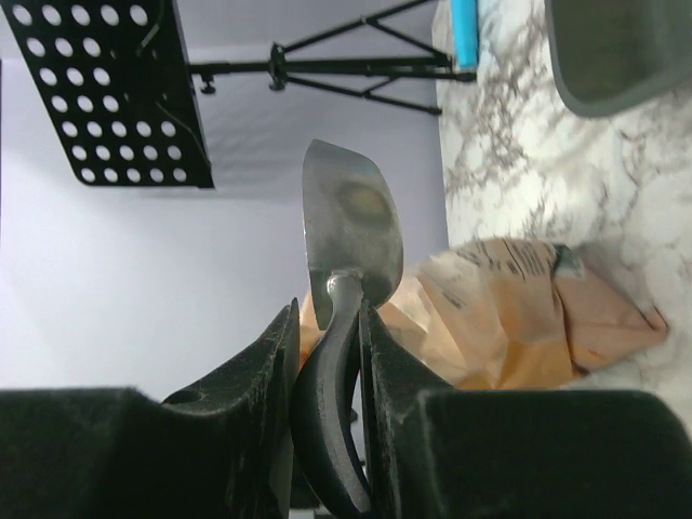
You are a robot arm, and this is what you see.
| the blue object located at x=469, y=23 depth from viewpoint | 23 inches |
